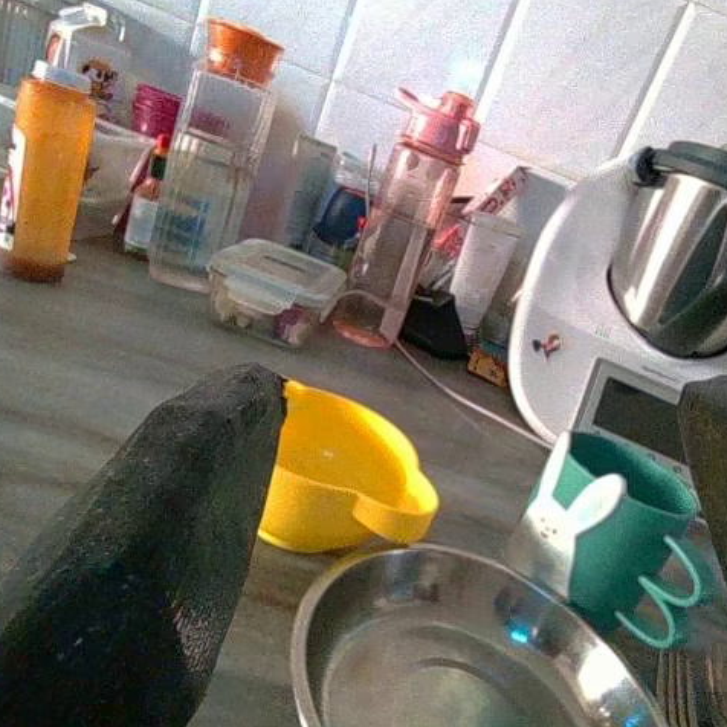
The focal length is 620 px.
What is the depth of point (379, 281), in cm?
65.4
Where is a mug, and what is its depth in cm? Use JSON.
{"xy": [607, 515], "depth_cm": 30.2}
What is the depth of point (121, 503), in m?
0.062
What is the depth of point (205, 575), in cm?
7.1
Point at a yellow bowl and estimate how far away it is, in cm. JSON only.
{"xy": [332, 437], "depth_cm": 36.1}
